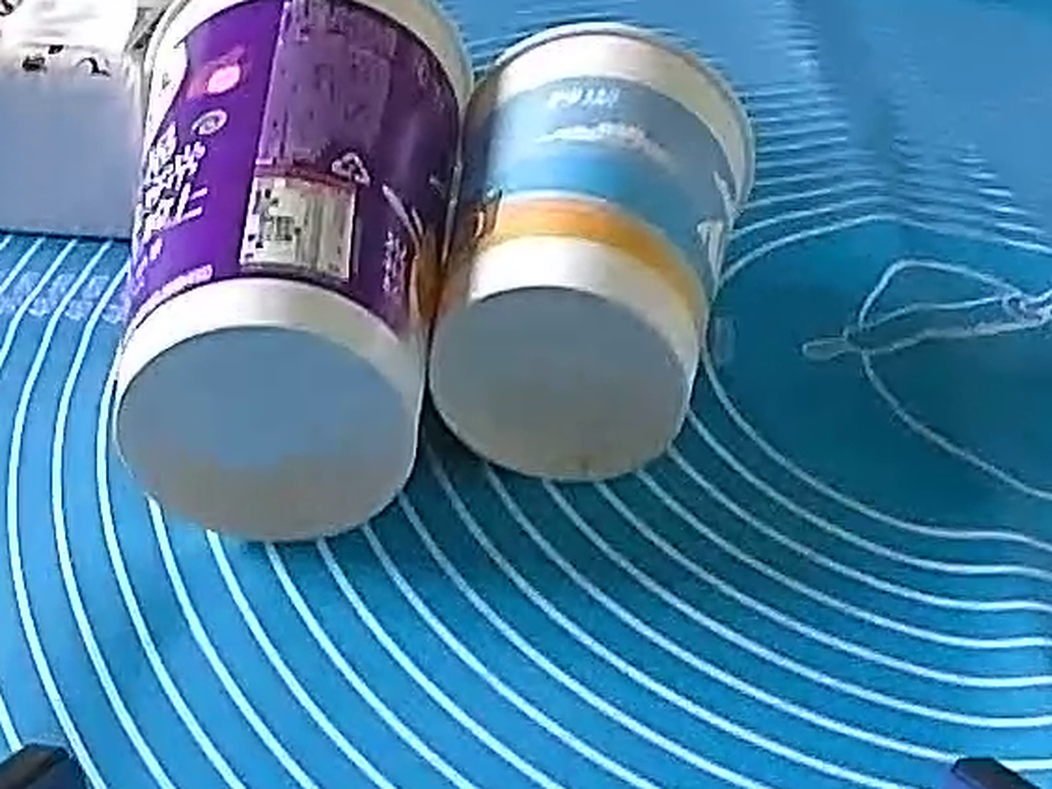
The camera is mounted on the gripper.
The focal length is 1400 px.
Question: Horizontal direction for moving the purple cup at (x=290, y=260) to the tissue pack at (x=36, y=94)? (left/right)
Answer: left

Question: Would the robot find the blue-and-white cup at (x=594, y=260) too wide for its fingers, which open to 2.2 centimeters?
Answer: yes

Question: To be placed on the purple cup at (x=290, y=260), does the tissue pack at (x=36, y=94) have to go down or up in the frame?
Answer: down

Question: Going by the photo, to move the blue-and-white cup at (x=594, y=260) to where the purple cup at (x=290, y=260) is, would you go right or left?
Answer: left

